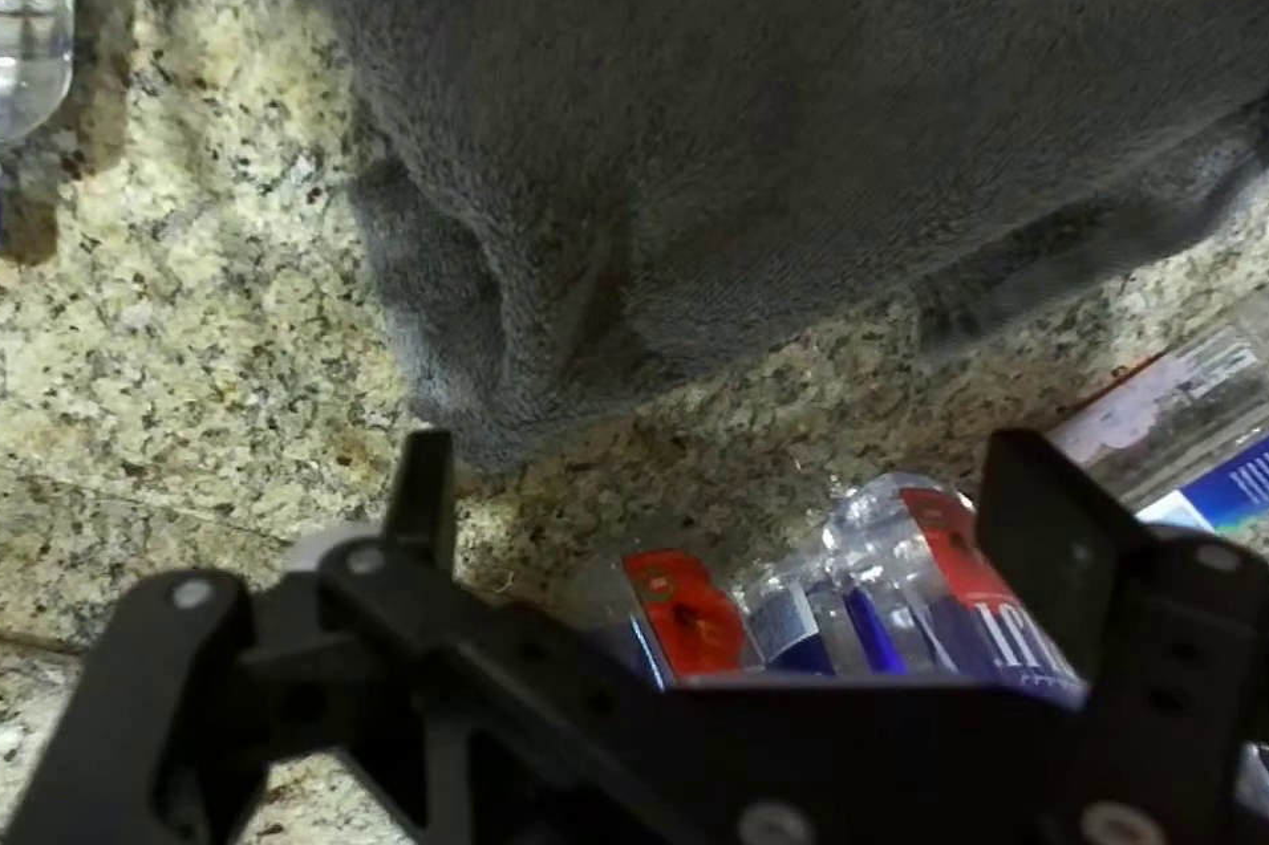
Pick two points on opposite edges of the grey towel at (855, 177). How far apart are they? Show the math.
Real size: about 26.1 cm
Edges: (365, 177), (1255, 177)
Size in pixels = 1255 - 365 = 890 px
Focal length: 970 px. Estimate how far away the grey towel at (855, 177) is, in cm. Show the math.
Depth = focal length * real size / size in pixels = 970 * 26.1 / 890 = 28.4 cm
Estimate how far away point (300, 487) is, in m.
0.412
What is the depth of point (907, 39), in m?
0.272
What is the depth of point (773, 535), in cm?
46.4
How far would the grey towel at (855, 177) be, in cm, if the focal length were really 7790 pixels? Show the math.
Depth = focal length * real size / size in pixels = 7790 * 26.1 / 890 = 228.4 cm
